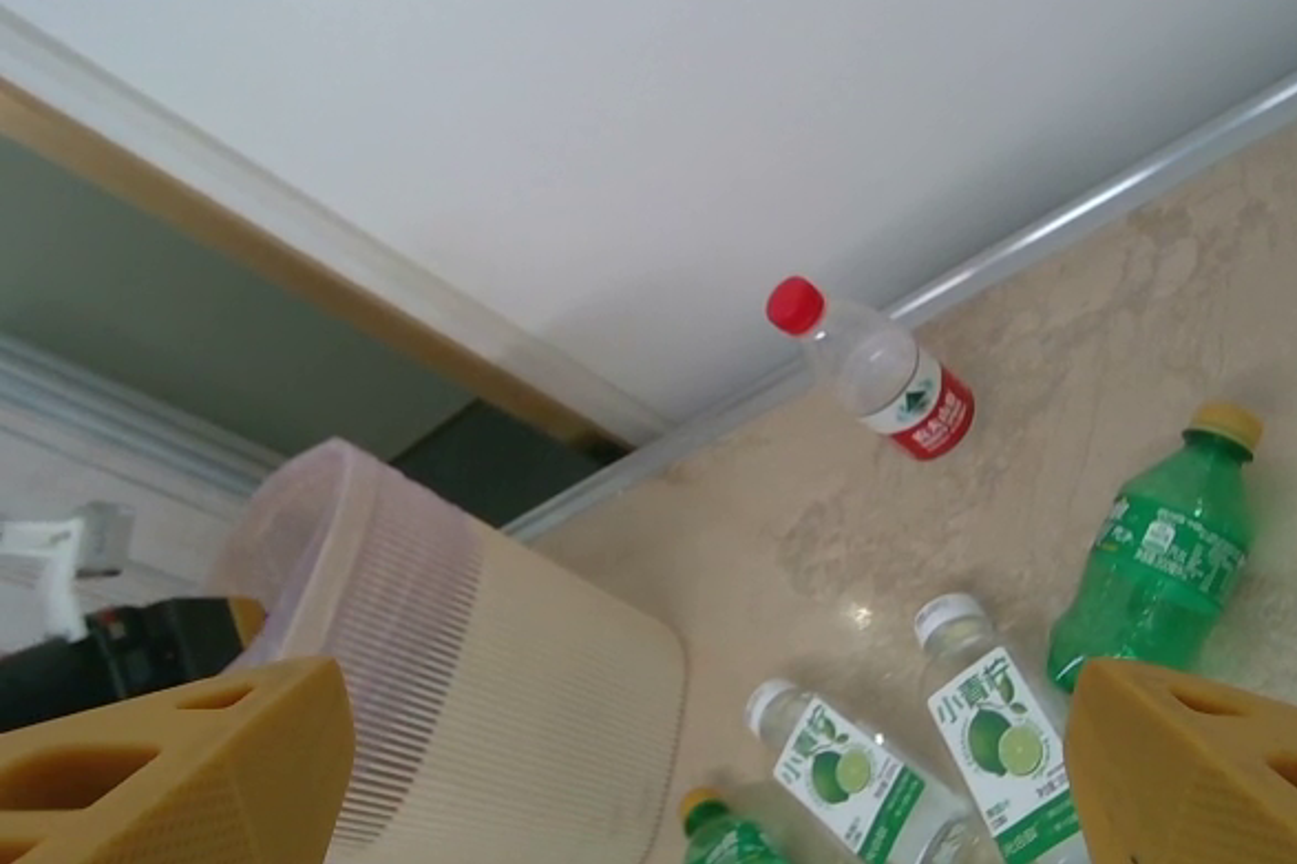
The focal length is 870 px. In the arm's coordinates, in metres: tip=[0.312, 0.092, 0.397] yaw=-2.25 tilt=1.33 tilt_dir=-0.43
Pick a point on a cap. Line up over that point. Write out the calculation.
Cap: pixel (798, 303)
Spot straight below the gripper: below the image
Error right in the image ~ -0.132 m
Error up in the image ~ 0.333 m
Image right, in the arm's axes = (cos(yaw), sin(yaw)) = (cos(-2.25), sin(-2.25)) = (-0.628, -0.778)
Image up, in the arm's axes = (-sin(yaw), cos(yaw)) = (0.778, -0.628)
Move = error right * image right + error up * image up = -0.132 * (-0.628, -0.778) + 0.333 * (0.778, -0.628) = (0.342, -0.106) m
Goal = tip + move = (0.312, 0.092) + (0.342, -0.106) = (0.654, -0.014) m
Distance to move = sqrt(0.342**2 + (-0.106)**2) = 0.358 m
Already lined up (within 0.02 m)? 0.358 >= 0.02, so no
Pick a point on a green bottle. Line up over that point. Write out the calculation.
Green bottle: pixel (1165, 562)
Spot straight below the gripper: below the image
Error right in the image ~ -0.030 m
Error up in the image ~ 0.172 m
Image right, in the arm's axes = (cos(yaw), sin(yaw)) = (cos(-2.25), sin(-2.25)) = (-0.628, -0.778)
Image up, in the arm's axes = (-sin(yaw), cos(yaw)) = (0.778, -0.628)
Move = error right * image right + error up * image up = -0.030 * (-0.628, -0.778) + 0.172 * (0.778, -0.628) = (0.153, -0.085) m
Goal = tip + move = (0.312, 0.092) + (0.153, -0.085) = (0.465, 0.007) m
Distance to move = sqrt(0.153**2 + (-0.085)**2) = 0.175 m
Already lined up (within 0.02 m)? 0.175 >= 0.02, so no
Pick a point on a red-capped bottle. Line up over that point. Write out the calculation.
Red-capped bottle: pixel (871, 363)
Spot straight below the gripper: below the image
Error right in the image ~ -0.129 m
Error up in the image ~ 0.330 m
Image right, in the arm's axes = (cos(yaw), sin(yaw)) = (cos(-2.25), sin(-2.25)) = (-0.628, -0.778)
Image up, in the arm's axes = (-sin(yaw), cos(yaw)) = (0.778, -0.628)
Move = error right * image right + error up * image up = -0.129 * (-0.628, -0.778) + 0.330 * (0.778, -0.628) = (0.338, -0.107) m
Goal = tip + move = (0.312, 0.092) + (0.338, -0.107) = (0.650, -0.015) m
Distance to move = sqrt(0.338**2 + (-0.107)**2) = 0.355 m
Already lined up (within 0.02 m)? 0.355 >= 0.02, so no
